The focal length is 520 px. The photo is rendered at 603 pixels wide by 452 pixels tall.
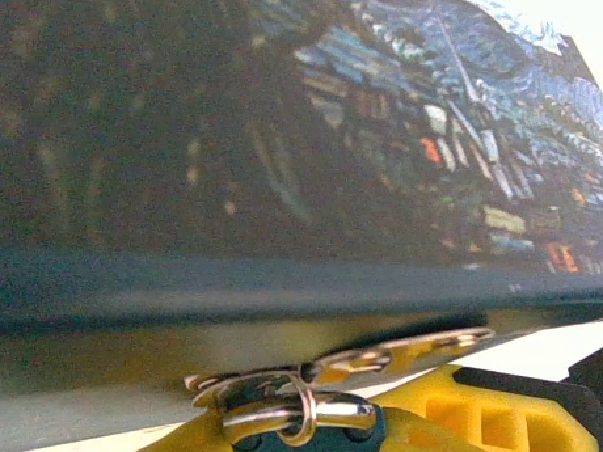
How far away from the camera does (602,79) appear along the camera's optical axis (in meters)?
0.40

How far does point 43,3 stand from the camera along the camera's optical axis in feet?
0.14

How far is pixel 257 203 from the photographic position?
4.7 centimetres

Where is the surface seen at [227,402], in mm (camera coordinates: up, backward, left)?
(-28, -80, 12)

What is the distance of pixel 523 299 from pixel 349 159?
32mm

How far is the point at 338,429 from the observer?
81mm

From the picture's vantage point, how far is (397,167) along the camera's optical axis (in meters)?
0.06

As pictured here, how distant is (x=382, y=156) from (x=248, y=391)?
1.63 inches

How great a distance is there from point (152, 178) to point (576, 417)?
12.5 centimetres

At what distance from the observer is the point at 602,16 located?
15.57 inches

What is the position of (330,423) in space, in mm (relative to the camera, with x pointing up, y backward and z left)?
(-31, -78, -5)

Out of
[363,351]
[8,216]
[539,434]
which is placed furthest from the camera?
[539,434]

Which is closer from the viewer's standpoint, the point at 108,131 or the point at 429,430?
the point at 108,131

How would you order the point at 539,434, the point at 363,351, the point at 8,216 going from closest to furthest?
1. the point at 8,216
2. the point at 363,351
3. the point at 539,434

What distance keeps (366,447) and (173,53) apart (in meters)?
0.06

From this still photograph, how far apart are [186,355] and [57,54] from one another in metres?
0.03

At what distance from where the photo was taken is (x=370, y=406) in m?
0.08

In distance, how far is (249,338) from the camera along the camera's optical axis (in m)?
0.05

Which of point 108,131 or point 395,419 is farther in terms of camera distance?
point 395,419

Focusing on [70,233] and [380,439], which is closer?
[70,233]

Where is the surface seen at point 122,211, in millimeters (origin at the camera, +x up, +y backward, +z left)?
(1, -40, 14)

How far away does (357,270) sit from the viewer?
0.05 m
